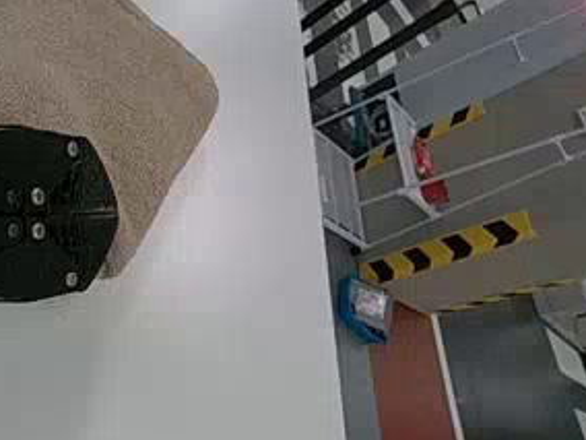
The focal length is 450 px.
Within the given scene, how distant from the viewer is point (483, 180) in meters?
2.027

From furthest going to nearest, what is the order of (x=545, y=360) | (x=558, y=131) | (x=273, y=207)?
(x=545, y=360) → (x=558, y=131) → (x=273, y=207)

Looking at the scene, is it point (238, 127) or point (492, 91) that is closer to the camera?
point (238, 127)

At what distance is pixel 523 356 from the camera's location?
437.4 centimetres

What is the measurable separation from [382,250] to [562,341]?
5.452 metres

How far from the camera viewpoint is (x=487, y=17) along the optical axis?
7.715 ft

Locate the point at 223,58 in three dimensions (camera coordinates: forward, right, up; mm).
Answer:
(434, -69, 158)

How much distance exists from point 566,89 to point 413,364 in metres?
1.529

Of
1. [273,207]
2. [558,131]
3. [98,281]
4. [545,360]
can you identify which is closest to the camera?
[98,281]

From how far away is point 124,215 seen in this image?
26.1 centimetres

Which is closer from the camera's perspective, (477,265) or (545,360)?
(477,265)

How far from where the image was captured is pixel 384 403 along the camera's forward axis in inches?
83.79

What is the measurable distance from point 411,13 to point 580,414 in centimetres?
541.4

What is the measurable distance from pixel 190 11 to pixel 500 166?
1.876m

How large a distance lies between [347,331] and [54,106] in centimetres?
194.1

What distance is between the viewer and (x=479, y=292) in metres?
2.443

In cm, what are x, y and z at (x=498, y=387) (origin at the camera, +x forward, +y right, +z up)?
(347.8, 153.9, -125.9)

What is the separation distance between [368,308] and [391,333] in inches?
19.32

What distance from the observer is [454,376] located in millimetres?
2898

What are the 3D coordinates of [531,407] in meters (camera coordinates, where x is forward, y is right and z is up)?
(3.957, 2.026, -1.603)

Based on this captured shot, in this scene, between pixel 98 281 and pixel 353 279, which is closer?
pixel 98 281

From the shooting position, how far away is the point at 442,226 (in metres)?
2.063

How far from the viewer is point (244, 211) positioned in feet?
1.223
